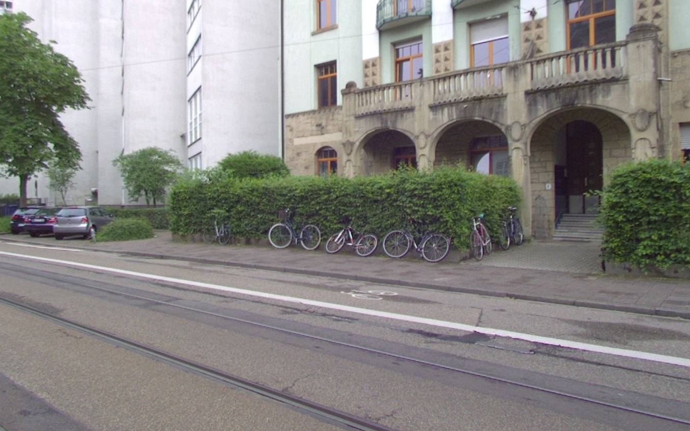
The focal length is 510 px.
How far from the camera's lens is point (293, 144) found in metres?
23.0

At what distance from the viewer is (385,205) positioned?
42.1 ft

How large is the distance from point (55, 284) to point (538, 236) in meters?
13.1

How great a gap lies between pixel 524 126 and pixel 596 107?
1837mm

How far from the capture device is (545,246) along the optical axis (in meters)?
14.1

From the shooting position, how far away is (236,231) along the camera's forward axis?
1645cm

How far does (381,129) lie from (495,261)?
24.1 feet

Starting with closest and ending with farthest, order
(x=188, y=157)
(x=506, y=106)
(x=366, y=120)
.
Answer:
1. (x=506, y=106)
2. (x=366, y=120)
3. (x=188, y=157)

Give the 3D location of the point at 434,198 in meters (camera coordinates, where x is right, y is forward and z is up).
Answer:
(2.08, 11.90, 0.40)

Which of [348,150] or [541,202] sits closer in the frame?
[541,202]

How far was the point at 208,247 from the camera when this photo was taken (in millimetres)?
16343

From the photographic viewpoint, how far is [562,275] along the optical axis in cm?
976

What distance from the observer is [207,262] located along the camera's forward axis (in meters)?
13.1

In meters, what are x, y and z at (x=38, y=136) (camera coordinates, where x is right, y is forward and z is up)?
(-16.67, 26.56, 4.18)

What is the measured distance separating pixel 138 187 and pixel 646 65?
25445 millimetres

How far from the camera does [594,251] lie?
42.0 ft

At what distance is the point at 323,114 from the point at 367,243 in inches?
406

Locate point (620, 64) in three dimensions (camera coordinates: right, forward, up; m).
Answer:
(6.99, 13.15, 3.75)

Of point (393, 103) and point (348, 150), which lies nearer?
point (393, 103)

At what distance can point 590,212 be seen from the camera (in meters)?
16.7

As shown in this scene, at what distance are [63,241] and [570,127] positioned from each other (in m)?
20.8

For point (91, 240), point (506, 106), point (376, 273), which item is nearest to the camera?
point (376, 273)

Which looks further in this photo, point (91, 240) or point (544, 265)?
point (91, 240)
